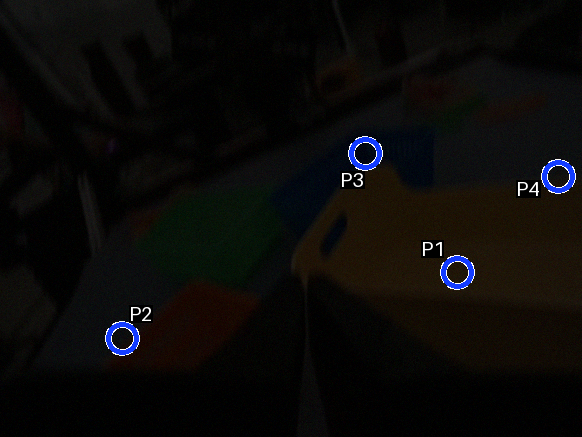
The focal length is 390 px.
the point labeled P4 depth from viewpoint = 352 mm
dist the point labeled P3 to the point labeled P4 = 189 mm
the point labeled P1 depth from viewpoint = 291 mm
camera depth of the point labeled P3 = 466 mm
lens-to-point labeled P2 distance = 406 mm
